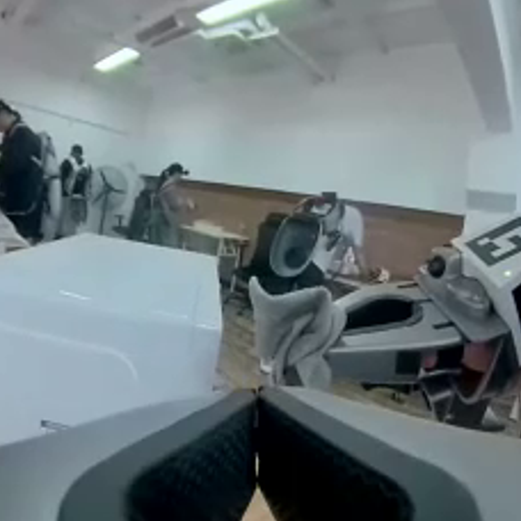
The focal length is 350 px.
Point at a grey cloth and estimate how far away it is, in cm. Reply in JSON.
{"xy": [298, 325], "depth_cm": 20.9}
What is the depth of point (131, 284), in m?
0.433
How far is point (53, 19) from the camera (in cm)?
445.3
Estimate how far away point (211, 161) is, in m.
4.815
